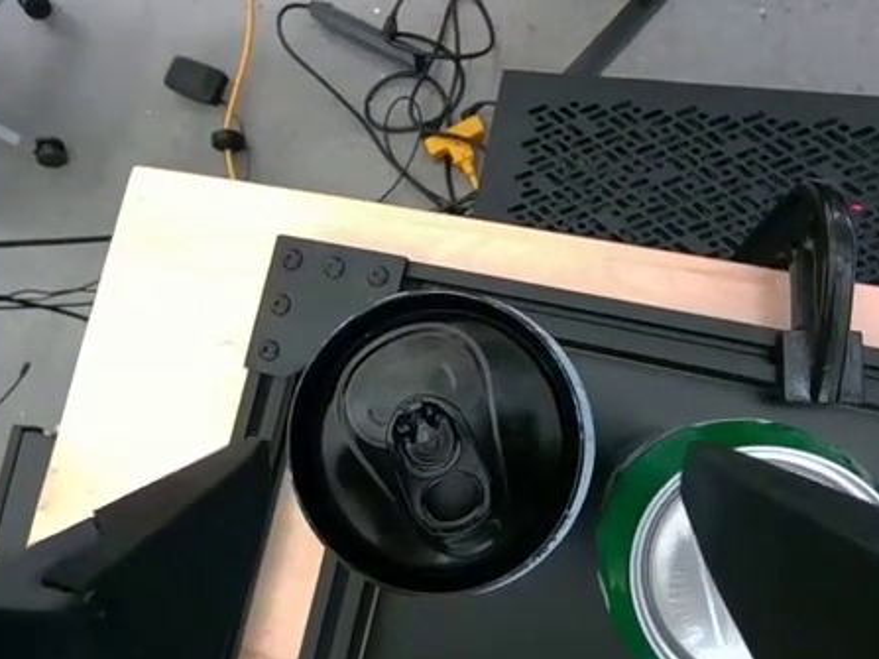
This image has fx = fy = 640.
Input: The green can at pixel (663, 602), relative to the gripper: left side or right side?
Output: The green can at pixel (663, 602)? right.
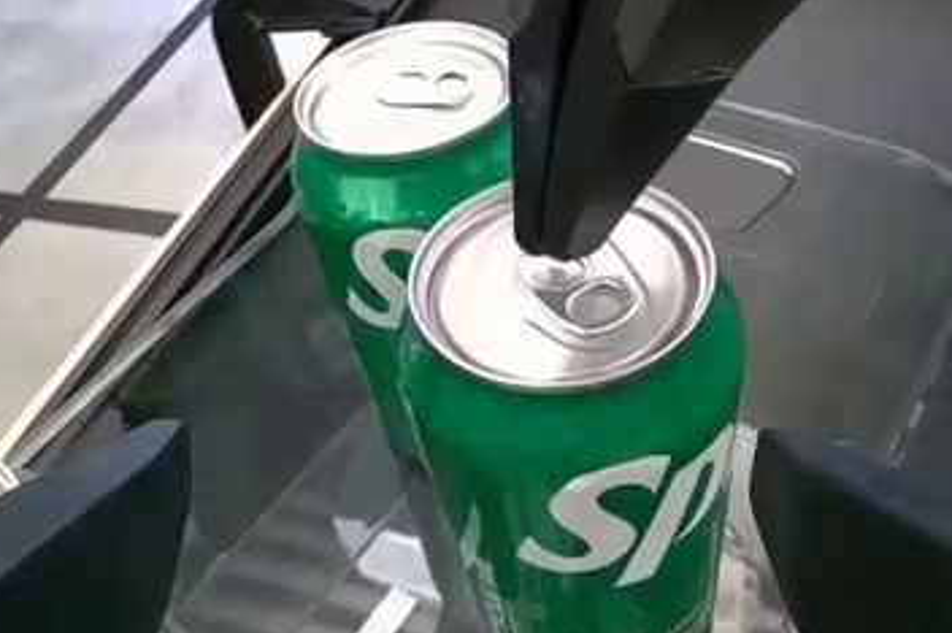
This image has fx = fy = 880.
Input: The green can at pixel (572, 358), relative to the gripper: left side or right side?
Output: The green can at pixel (572, 358)? right.
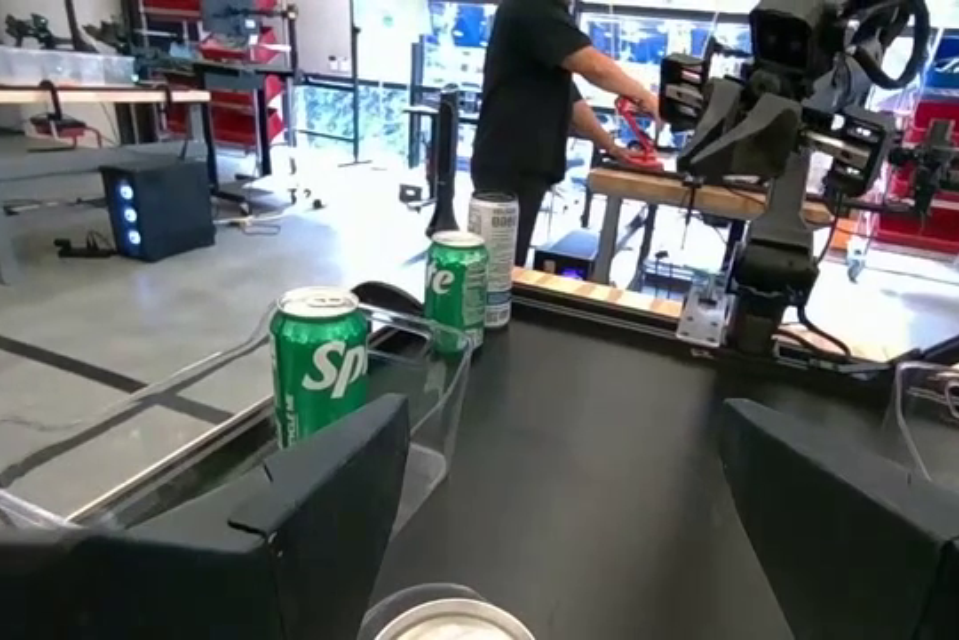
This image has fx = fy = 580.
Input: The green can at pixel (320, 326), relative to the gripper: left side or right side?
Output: The green can at pixel (320, 326)? left.
